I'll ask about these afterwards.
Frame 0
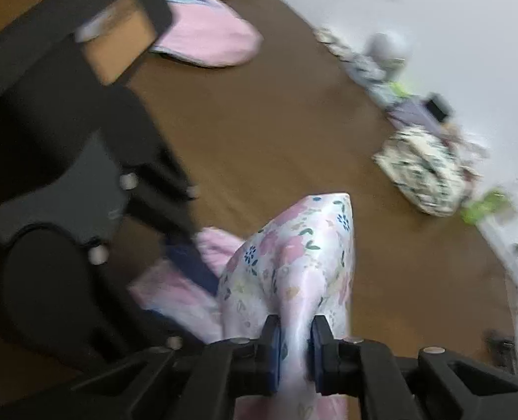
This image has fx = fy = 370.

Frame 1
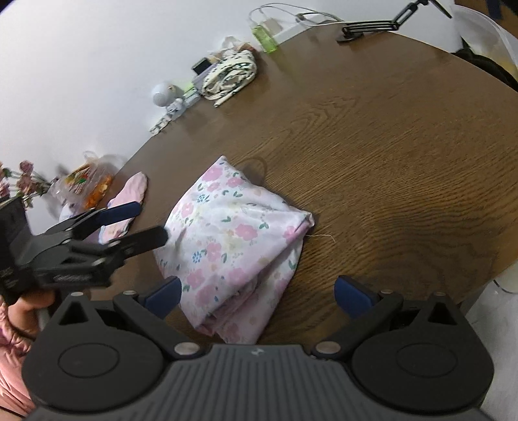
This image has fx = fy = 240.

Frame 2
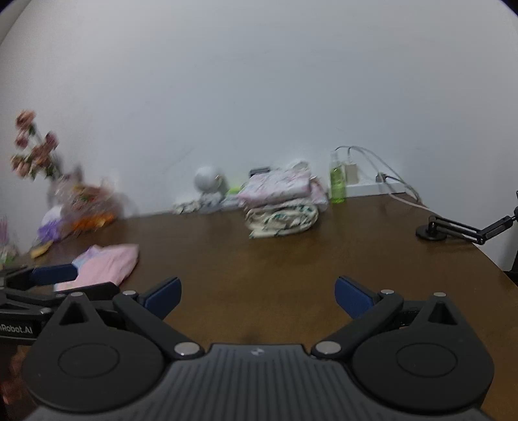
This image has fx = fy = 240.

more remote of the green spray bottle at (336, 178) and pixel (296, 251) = green spray bottle at (336, 178)
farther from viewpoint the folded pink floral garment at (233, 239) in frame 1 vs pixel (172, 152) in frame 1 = pixel (172, 152) in frame 1
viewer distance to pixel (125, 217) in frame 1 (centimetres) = 23.3
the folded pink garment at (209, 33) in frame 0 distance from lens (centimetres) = 42.5
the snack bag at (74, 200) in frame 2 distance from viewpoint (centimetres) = 68.9
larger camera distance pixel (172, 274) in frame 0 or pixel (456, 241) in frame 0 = pixel (456, 241) in frame 0
